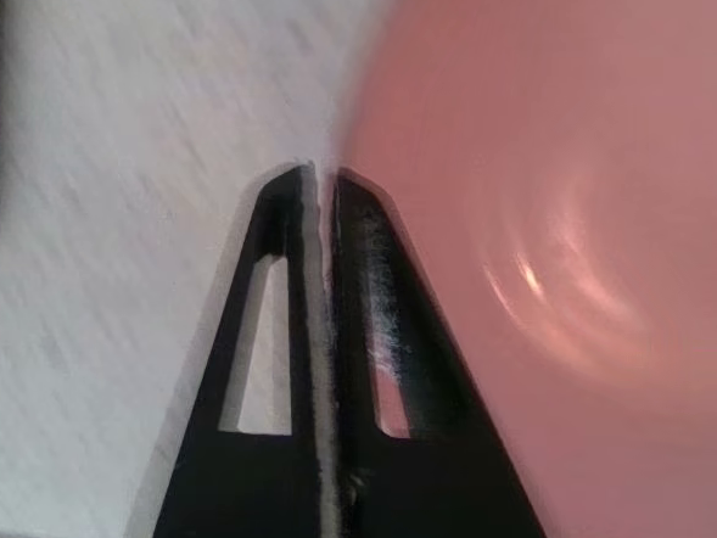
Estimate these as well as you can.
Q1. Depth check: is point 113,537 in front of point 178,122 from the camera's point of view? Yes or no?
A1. No

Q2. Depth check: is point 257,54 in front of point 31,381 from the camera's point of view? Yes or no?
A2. Yes

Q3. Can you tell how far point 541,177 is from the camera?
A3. 6.7 inches

